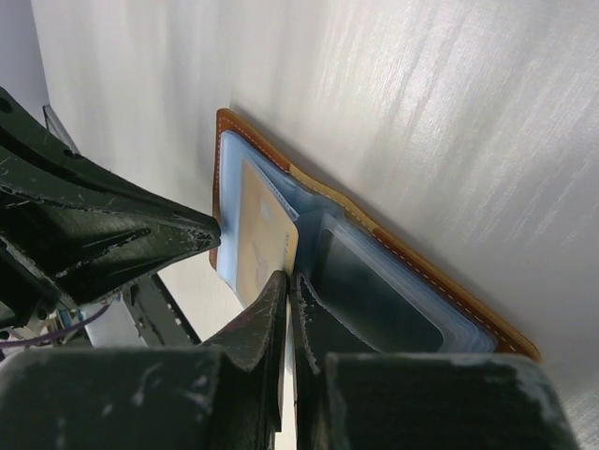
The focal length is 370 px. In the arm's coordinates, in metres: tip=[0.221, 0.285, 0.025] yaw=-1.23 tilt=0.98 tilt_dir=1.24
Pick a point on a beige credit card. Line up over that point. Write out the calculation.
Beige credit card: at (267, 230)
Where the gripper would land: (316, 268)
Gap right in the picture ≈ -0.014 m
Gap up in the picture ≈ 0.018 m
Picture right, in the arm's axes = (cos(yaw), sin(yaw)) = (cos(-1.23), sin(-1.23)) = (0.334, -0.942)
Picture up, in the arm's axes = (-sin(yaw), cos(yaw)) = (0.942, 0.334)
Move = gap right × picture right + gap up × picture up = -0.014 × (0.334, -0.942) + 0.018 × (0.942, 0.334) = (0.012, 0.019) m
Target = tip + move = (0.221, 0.285) + (0.012, 0.019) = (0.233, 0.304) m
Length of the move = √(0.012² + 0.019²) = 0.022 m
Lined up before the move (within 0.02 m)? 0.022 ≥ 0.02, so no
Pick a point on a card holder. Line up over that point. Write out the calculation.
Card holder: at (396, 302)
Where the gripper would land: (316, 268)
Gap right in the picture ≈ 0.048 m
Gap up in the picture ≈ 0.009 m, ignoring height (the point only appears below the landing spot because of the viewpoint)
Picture right, in the arm's axes = (cos(yaw), sin(yaw)) = (cos(-1.23), sin(-1.23)) = (0.334, -0.942)
Picture up, in the arm's axes = (-sin(yaw), cos(yaw)) = (0.942, 0.334)
Move = gap right × picture right + gap up × picture up = 0.048 × (0.334, -0.942) + 0.009 × (0.942, 0.334) = (0.025, -0.042) m
Target = tip + move = (0.221, 0.285) + (0.025, -0.042) = (0.246, 0.243) m
Length of the move = √(0.025² + (-0.042)²) = 0.049 m
Lined up before the move (within 0.02 m)? 0.049 ≥ 0.02, so no
